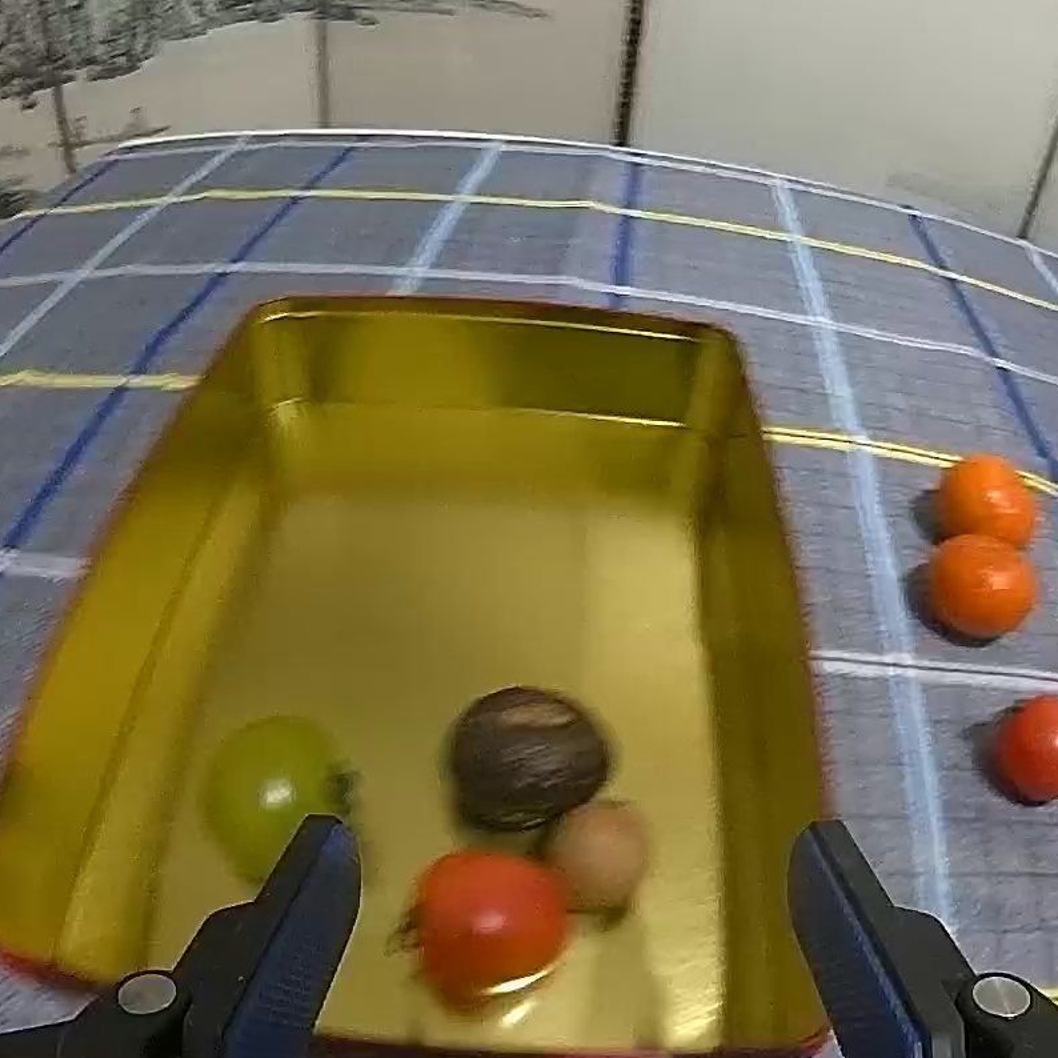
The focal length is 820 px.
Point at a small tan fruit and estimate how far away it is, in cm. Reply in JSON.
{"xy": [601, 854], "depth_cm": 17.5}
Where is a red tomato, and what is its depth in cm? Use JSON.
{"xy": [495, 921], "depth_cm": 15.8}
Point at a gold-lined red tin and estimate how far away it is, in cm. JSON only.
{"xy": [708, 408], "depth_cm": 29.3}
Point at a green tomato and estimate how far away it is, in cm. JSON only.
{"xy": [275, 794], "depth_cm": 16.8}
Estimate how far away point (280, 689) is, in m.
0.222
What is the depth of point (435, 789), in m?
0.207
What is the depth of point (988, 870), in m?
0.201
